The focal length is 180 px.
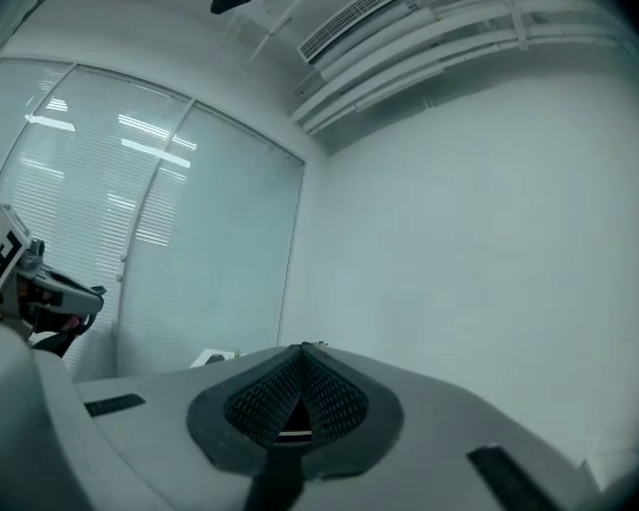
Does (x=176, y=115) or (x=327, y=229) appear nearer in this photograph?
(x=176, y=115)

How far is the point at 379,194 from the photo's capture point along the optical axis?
133.0 cm

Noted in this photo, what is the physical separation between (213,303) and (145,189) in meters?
0.826

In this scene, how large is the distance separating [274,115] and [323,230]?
1238mm

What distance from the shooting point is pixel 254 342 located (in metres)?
1.180

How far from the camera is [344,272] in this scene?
1.401 metres

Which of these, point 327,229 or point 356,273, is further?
point 327,229

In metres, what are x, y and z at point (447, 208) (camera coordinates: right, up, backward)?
(0.780, 0.287, -0.960)

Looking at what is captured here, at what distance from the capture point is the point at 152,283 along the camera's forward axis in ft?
2.474

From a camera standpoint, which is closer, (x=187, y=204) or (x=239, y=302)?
(x=187, y=204)

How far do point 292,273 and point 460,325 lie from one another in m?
1.199

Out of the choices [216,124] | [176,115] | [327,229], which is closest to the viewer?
[176,115]

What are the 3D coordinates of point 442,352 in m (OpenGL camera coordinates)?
(0.668, -0.512, -0.795)

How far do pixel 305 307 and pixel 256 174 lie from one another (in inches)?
46.81

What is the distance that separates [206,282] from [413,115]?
6.815 feet

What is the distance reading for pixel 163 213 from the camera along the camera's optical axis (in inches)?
32.13

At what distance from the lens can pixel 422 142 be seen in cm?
114.4

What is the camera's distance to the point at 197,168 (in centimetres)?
96.6

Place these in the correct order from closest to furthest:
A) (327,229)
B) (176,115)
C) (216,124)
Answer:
(176,115)
(216,124)
(327,229)

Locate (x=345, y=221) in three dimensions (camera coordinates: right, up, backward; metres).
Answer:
(0.225, 0.293, -1.515)

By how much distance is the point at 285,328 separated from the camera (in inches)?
53.61

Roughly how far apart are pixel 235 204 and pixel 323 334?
120.8 centimetres

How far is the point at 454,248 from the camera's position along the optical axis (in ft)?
2.932
